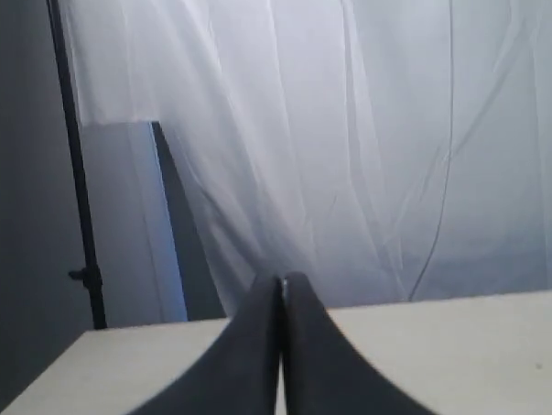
1. If I drew a straight line from the point at (x=301, y=180) to the point at (x=441, y=368), how long would it be? Use centimetres.
~40.8 cm
2. Taking the point at (x=441, y=368) as the closer one, how much farther is the point at (x=55, y=374)? Use centimetres.
~11.2 cm
3. In this photo, does the point at (x=195, y=92) lie less than 40 cm from the point the shot was taken from? Reply YES or NO.
NO
